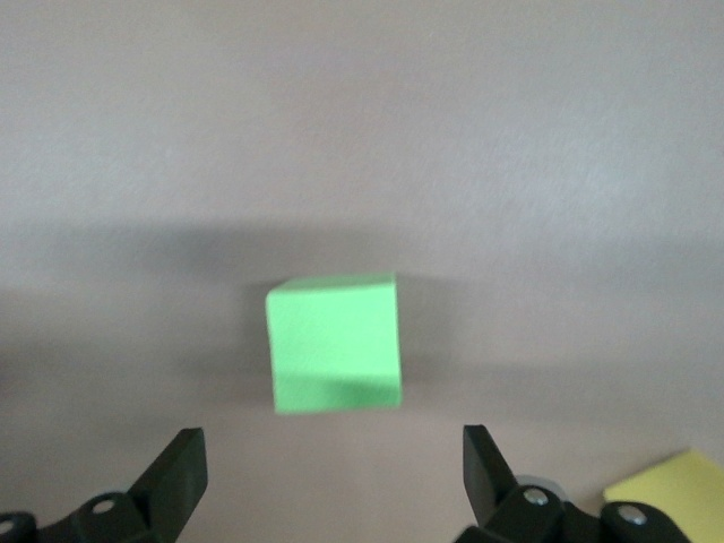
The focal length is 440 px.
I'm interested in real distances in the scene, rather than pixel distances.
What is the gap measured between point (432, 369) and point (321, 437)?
81mm

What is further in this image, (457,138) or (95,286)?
(95,286)

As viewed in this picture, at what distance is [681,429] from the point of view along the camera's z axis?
25.9 cm

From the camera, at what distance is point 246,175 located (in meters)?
0.252

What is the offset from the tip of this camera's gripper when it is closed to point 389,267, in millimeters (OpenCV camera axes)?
(25, -63, 91)

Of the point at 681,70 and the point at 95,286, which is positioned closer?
the point at 681,70

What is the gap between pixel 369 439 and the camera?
0.269 m

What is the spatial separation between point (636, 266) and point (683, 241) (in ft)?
0.095

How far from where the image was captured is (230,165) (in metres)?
0.252

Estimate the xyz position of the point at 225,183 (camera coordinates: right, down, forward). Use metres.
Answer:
(-0.081, -0.052, 0.253)

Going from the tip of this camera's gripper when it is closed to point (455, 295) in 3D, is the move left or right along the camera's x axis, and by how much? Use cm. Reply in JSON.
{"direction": "right", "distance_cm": 6.3}

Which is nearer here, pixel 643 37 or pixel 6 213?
pixel 643 37

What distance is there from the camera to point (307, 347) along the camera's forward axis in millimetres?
200

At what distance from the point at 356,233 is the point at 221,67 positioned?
12.1 centimetres

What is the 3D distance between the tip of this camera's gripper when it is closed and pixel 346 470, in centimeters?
12.6

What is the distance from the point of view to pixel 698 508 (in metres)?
0.227

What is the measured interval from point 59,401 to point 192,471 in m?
0.197

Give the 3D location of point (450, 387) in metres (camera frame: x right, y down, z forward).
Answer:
(0.052, 0.068, 0.262)

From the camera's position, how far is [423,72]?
24.0cm

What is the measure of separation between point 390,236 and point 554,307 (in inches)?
4.07

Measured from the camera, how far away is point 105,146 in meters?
0.254

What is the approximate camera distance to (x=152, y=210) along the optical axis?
0.845 feet

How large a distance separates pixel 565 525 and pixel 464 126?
0.659 ft

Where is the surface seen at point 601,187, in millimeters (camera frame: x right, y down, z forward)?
(132, -48, 243)

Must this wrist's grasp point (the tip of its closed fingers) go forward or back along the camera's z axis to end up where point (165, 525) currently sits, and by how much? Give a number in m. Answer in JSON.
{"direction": "back", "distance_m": 0.047}
